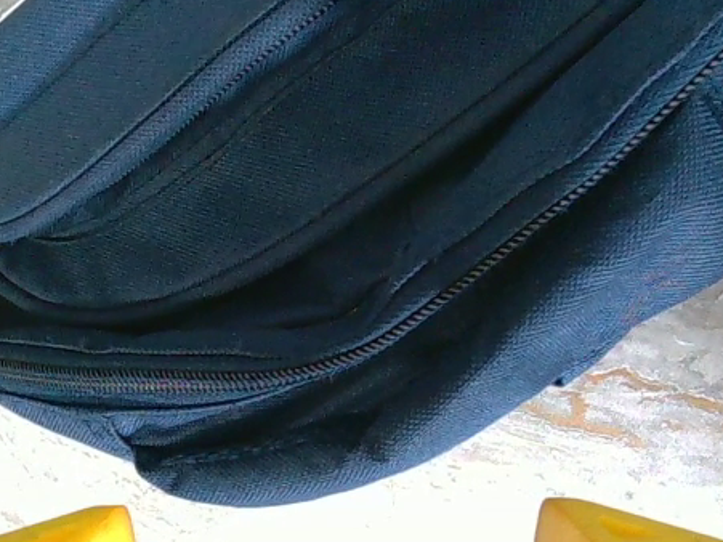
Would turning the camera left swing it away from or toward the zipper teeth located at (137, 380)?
toward
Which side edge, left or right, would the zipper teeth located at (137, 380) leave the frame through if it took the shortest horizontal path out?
left
